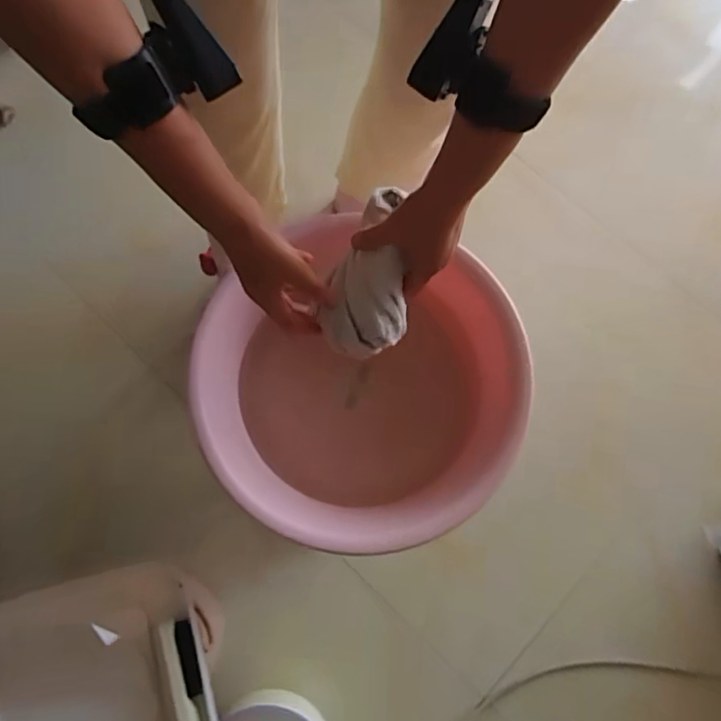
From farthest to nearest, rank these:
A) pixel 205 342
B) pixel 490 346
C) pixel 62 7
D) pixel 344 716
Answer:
pixel 344 716, pixel 490 346, pixel 205 342, pixel 62 7

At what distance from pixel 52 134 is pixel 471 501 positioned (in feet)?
4.119

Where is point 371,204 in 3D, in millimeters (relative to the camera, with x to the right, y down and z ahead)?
(10, -141, 486)

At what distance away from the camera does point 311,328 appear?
19.74 inches

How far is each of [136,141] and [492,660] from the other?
937mm

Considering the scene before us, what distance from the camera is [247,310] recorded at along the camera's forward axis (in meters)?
0.676

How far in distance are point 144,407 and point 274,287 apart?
2.066 ft

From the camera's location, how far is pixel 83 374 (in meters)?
1.305

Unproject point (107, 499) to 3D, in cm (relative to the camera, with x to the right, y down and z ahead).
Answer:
(-43.7, 24.0, 91.2)

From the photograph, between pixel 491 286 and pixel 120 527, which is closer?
pixel 491 286

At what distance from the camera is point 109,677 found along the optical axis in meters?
0.594

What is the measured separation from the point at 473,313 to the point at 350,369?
0.181 metres

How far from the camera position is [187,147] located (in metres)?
0.359

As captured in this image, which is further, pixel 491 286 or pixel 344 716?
pixel 344 716

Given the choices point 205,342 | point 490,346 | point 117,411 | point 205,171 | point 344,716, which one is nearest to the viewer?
point 205,171

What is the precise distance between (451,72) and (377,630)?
860 millimetres

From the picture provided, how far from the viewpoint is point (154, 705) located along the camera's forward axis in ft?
1.950

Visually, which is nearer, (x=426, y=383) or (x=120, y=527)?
(x=426, y=383)

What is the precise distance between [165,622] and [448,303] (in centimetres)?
53.1

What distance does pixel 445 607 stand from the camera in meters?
0.941

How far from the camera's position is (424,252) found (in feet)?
1.457

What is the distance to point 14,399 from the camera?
1.313 meters

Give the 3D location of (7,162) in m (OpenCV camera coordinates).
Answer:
(-0.863, -0.484, 1.293)
